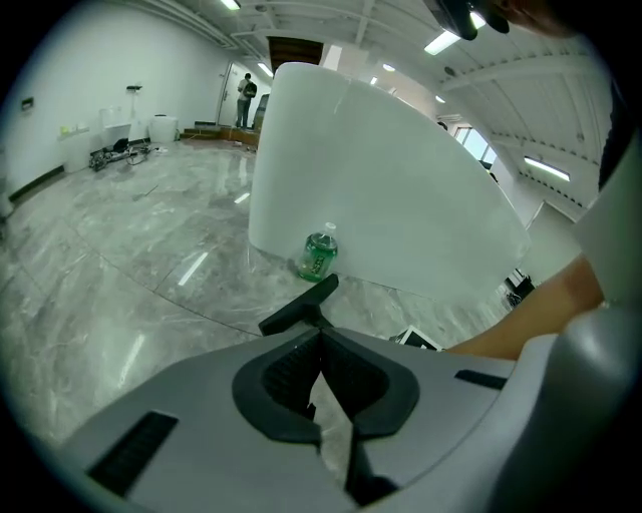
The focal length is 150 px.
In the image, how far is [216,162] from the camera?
47.53 inches

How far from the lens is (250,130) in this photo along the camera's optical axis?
271.8 cm

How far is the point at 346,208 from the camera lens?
0.43 m

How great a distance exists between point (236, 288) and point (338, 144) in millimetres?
468

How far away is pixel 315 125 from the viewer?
0.30 metres

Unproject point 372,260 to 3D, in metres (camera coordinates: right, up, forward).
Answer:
(0.189, -0.020, 0.535)

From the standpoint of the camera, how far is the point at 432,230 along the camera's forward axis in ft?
1.47

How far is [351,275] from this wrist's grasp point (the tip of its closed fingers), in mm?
489

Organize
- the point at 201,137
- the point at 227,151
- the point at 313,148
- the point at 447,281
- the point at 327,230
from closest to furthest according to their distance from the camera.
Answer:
the point at 313,148, the point at 327,230, the point at 447,281, the point at 227,151, the point at 201,137

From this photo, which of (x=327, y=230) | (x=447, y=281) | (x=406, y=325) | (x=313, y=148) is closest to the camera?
(x=313, y=148)

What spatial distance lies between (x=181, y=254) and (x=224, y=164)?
1.30m

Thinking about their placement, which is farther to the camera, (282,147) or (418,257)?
(418,257)

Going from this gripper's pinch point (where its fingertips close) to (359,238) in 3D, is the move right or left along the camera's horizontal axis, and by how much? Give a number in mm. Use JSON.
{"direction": "right", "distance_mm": 120}

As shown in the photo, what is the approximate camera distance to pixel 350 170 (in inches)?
14.40

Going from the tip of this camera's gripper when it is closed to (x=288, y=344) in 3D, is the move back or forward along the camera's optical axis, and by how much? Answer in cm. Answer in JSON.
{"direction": "back", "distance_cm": 3.0}

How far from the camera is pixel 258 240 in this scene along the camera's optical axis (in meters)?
0.52

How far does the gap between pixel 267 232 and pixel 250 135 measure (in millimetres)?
3564

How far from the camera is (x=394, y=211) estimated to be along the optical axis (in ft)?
1.39

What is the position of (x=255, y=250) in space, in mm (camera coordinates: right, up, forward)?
(-235, 13, 522)

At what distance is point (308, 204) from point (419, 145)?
34.8 centimetres

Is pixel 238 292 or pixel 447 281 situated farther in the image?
pixel 447 281

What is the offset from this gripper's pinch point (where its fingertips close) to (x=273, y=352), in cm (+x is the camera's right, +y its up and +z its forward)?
(-3.3, 0.2, -4.0)

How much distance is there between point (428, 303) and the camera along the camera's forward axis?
637 millimetres

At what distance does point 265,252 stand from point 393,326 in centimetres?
52.7

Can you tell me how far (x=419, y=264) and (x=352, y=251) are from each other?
0.28 m

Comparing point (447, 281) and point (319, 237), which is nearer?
point (319, 237)

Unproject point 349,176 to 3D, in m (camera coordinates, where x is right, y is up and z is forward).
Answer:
(0.077, 0.208, 0.375)
